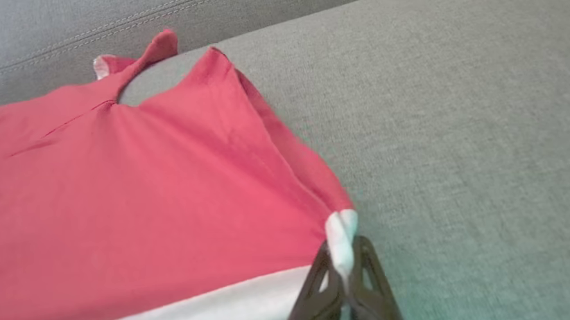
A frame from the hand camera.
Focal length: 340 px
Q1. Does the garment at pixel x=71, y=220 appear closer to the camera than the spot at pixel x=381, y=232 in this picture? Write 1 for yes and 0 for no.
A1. 0

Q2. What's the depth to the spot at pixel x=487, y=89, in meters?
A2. 0.173 m

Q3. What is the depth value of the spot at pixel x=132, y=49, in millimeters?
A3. 409 mm

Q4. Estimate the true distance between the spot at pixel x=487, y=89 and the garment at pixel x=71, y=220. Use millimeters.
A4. 219 mm

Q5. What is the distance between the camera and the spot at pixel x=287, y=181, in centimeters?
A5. 14.7 cm

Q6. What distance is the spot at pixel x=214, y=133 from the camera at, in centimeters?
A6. 18.2 cm

